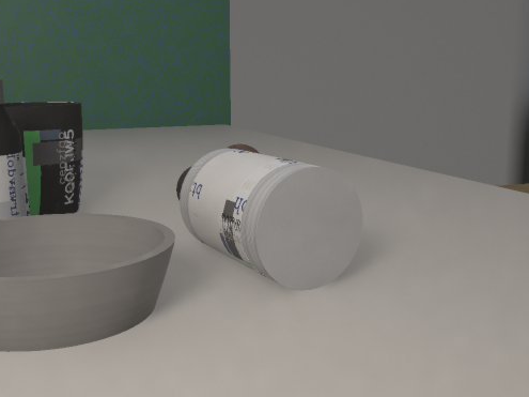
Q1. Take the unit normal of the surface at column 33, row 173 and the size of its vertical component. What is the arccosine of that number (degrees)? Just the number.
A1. 86

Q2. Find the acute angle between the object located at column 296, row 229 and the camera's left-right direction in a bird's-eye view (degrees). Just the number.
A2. 60

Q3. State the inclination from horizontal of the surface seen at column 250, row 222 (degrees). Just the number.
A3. 80

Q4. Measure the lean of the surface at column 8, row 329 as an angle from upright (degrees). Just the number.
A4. 19

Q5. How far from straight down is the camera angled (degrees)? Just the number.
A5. 79

